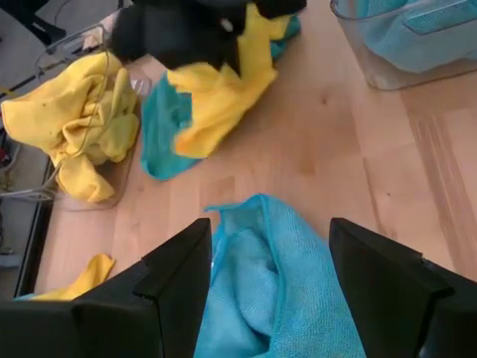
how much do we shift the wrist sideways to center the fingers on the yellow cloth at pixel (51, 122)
Left by 26.1 centimetres
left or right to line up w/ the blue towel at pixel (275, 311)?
Right
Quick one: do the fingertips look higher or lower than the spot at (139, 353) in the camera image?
Higher
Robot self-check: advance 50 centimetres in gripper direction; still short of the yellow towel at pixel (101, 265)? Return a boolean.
False
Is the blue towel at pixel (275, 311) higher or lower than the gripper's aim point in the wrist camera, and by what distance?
Down by 12.3 centimetres
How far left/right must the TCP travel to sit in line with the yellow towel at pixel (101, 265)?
Left by 19.3 centimetres
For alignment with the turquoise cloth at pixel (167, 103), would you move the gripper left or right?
Left
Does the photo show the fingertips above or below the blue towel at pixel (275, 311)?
Above
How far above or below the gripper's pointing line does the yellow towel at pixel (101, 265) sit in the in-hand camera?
Down by 18.8 centimetres
